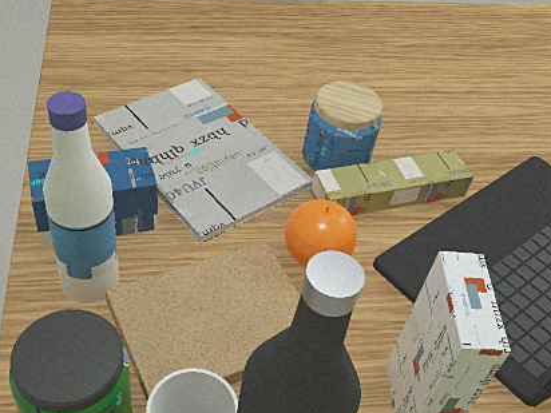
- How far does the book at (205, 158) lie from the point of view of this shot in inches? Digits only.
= 32.1
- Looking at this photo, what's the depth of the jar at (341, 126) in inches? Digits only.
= 30.4
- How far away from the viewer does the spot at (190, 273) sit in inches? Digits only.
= 26.7
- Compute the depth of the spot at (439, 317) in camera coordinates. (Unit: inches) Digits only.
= 20.6
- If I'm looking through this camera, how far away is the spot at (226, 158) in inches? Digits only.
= 32.2
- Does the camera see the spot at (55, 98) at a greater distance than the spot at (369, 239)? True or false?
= False
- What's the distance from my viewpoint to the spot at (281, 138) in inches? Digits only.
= 34.5
